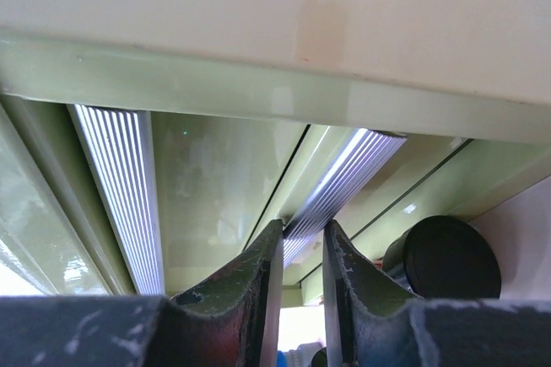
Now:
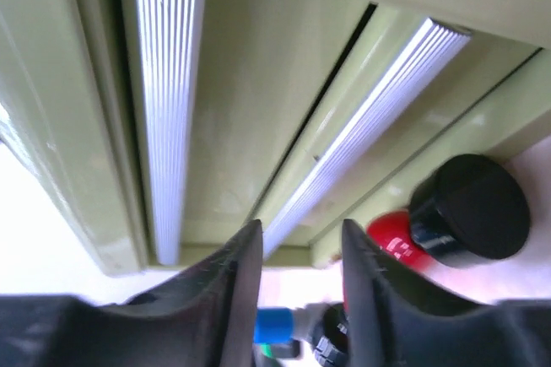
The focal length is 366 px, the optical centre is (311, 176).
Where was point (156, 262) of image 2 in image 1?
hidden
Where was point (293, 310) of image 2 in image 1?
[287, 353]
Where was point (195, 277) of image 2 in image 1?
on the gripper
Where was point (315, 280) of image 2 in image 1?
[306, 317]
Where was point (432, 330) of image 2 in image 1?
on the gripper
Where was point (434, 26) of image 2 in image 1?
[368, 133]
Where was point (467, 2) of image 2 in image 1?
[396, 112]
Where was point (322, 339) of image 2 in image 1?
out of view
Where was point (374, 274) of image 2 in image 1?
on the gripper
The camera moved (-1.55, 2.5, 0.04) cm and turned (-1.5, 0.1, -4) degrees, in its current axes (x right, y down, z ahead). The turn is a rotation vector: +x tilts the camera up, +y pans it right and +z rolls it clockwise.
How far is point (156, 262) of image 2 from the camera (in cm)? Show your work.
Match in image 1: hidden, so can't triangulate
Depth ≈ 25.8 cm
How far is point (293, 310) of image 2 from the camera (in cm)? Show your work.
Match in image 1: (287, 353)
Lens distortion: small
With the camera's turn undone = (287, 353) rotated by (1.5, -0.1, 4) degrees = (275, 339)
Parallax in y = 339 − 310 = 29 px
Pixels from centre = 339 − 176 = 163 px
Depth = (focal length × move down − pixels from centre × move ahead) ÷ parallax = (366 × 2.5 − 163 × 0.04) ÷ 29 = (915 − 6.52) ÷ 29 = 908.48 ÷ 29 = 31.3 cm
